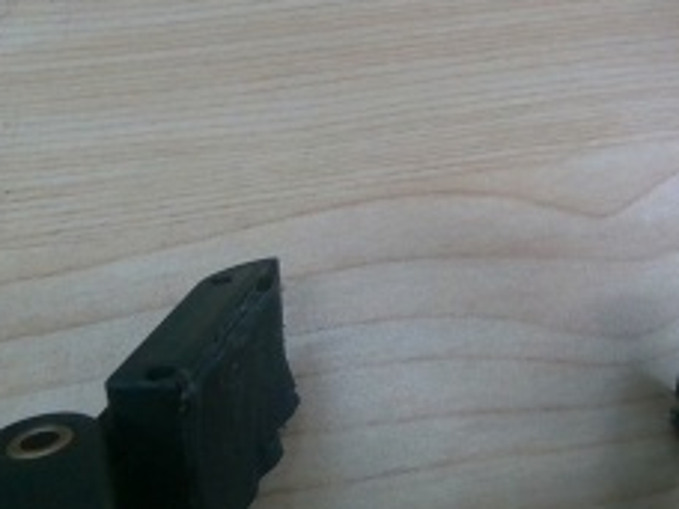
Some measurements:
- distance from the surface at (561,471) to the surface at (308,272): 5.5 centimetres
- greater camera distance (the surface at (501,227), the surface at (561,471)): the surface at (501,227)
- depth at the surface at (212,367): 6.9 centimetres
